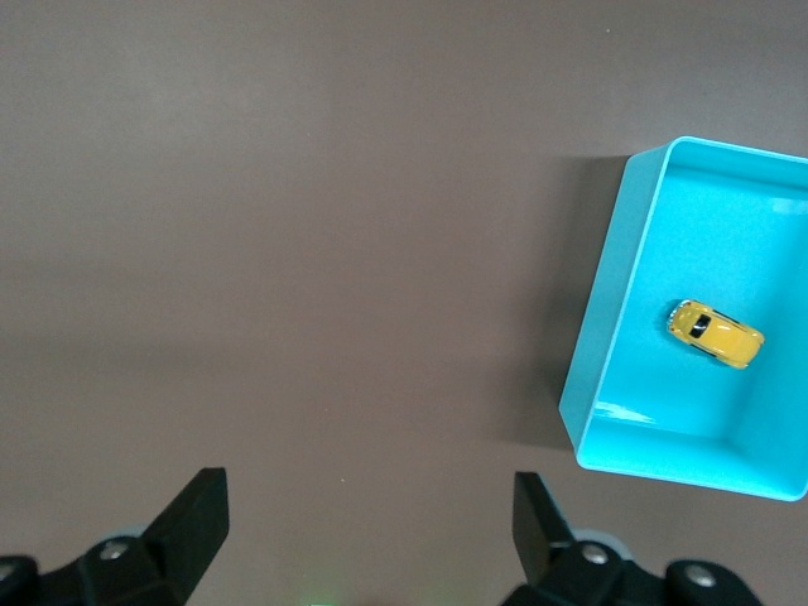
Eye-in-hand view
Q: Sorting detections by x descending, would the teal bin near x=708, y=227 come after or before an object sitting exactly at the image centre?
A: Before.
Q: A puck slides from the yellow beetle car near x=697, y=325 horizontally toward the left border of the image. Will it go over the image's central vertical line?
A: Yes.
